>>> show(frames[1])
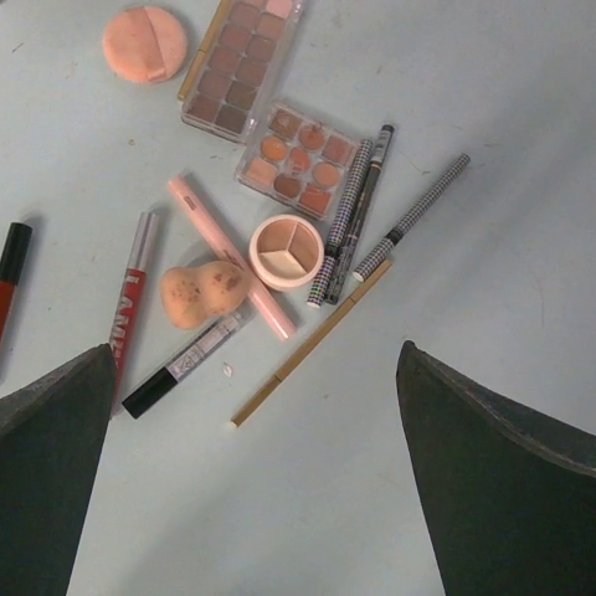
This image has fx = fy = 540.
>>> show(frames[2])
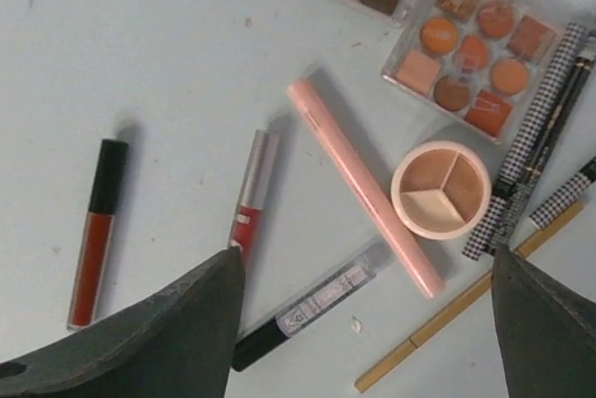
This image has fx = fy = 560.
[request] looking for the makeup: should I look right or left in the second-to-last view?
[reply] left
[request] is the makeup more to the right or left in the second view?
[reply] left
